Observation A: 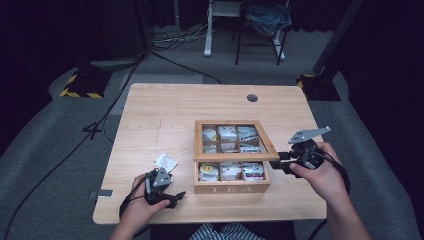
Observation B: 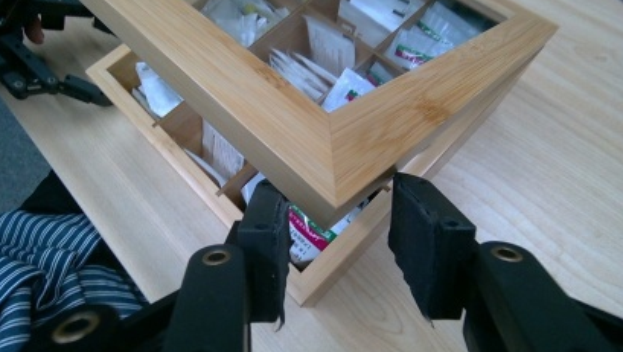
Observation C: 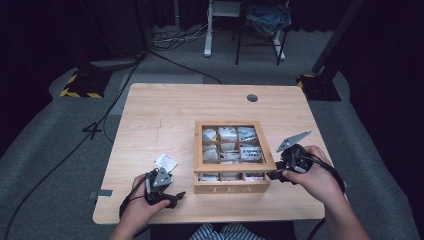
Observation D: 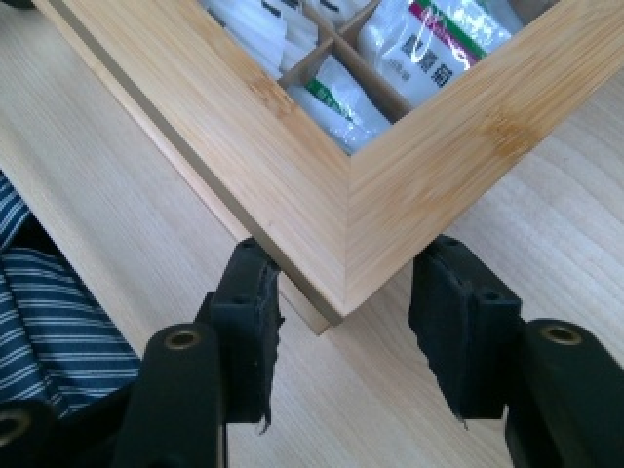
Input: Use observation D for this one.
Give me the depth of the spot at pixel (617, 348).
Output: 20.6cm
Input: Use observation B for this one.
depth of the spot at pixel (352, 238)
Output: 17.2cm
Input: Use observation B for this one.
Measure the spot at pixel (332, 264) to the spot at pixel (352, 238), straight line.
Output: 1.8cm
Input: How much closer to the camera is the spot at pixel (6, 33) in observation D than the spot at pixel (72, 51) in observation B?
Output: 8.5cm
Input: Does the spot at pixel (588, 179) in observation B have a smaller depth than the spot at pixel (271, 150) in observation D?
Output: No
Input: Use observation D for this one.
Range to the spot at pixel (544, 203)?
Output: 22.0cm
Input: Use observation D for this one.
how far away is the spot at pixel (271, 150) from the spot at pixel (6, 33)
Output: 27.2cm
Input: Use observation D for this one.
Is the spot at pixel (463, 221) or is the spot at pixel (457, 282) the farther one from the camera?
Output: The spot at pixel (463, 221)
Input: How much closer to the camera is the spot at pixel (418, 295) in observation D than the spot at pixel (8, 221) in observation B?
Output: 21.6cm
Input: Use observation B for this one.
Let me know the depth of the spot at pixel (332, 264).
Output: 17.5cm
